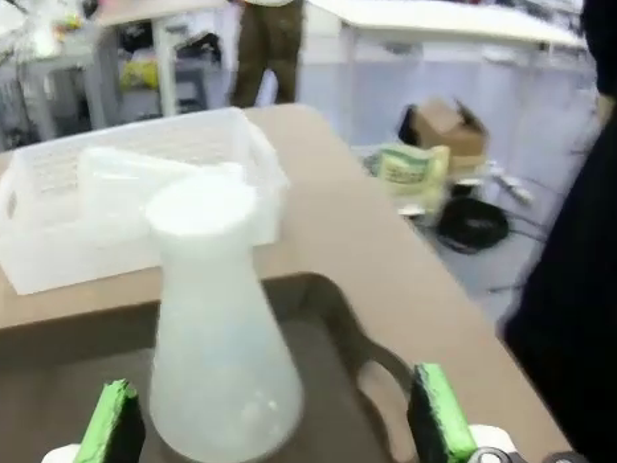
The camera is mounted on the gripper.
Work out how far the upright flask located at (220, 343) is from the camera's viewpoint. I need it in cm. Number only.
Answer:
23.8
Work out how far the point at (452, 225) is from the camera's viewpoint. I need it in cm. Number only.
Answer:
198.8
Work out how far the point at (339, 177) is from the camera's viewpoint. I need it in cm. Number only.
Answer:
59.3
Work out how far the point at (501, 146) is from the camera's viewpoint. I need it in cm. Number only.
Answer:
284.5
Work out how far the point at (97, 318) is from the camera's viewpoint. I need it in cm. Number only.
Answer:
35.2
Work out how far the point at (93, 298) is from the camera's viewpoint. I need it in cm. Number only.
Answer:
40.9
